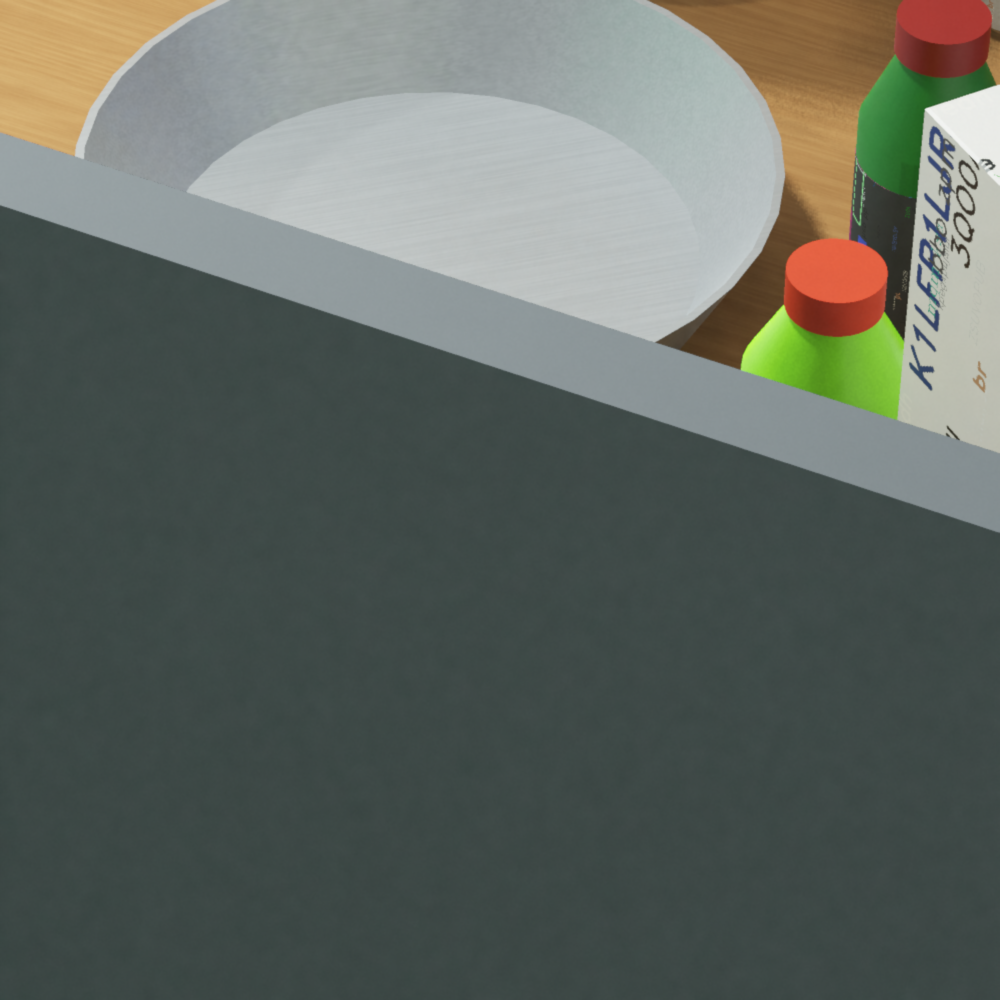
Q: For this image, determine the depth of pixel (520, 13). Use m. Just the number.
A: 1.47
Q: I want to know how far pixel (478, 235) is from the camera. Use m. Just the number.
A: 1.42
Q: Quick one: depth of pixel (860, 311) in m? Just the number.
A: 1.21
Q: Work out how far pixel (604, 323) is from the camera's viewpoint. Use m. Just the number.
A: 1.39
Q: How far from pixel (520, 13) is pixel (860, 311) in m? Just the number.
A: 0.31
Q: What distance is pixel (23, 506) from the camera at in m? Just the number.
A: 0.86
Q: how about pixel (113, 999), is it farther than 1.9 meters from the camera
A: no
